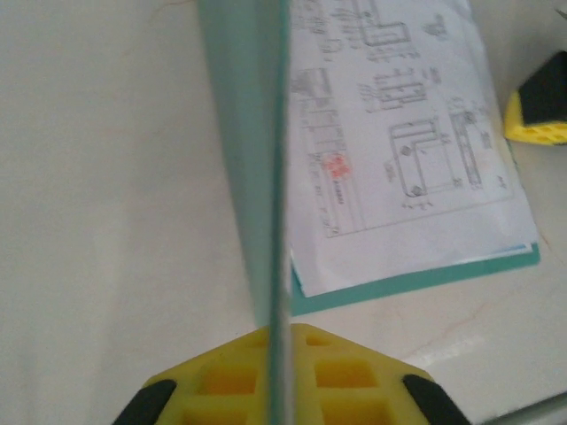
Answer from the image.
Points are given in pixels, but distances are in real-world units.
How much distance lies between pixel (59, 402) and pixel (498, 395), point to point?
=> Roughly 34.1 cm.
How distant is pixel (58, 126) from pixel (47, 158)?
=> Looks like 2.9 cm.
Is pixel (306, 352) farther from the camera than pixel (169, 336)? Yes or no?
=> no
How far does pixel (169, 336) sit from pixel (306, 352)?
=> Just about 22.5 cm.
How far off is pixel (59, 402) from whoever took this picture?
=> That's 25.6 cm.
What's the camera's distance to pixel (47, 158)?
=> 28.0 cm, roughly.
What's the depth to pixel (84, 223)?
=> Estimated at 27.5 cm.
